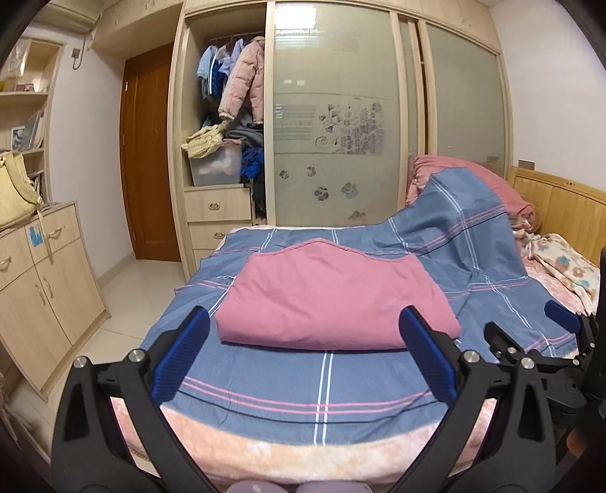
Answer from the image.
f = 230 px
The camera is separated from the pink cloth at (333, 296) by 48 centimetres.
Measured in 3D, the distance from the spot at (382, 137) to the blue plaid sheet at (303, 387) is 125 centimetres.
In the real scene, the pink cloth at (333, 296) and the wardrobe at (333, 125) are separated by 100 centimetres, point to point.
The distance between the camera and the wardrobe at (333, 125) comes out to 114 centimetres.
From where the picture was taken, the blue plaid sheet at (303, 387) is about 34 centimetres away.
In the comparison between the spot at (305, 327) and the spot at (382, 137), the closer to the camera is the spot at (305, 327).
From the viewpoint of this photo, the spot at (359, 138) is 117 centimetres away.
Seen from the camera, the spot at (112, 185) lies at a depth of 149 centimetres.
